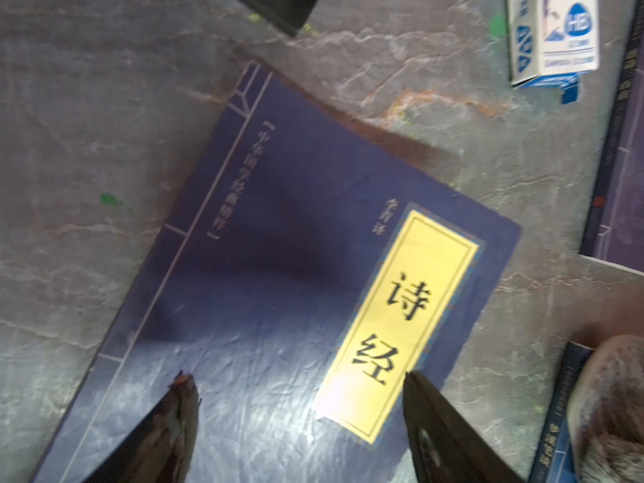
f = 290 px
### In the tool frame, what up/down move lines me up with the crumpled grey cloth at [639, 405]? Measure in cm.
down: 10.1 centimeters

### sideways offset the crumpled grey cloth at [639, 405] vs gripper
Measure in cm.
right: 22.8 centimeters

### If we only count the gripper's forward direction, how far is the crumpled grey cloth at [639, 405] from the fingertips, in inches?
approx. 2.3 inches

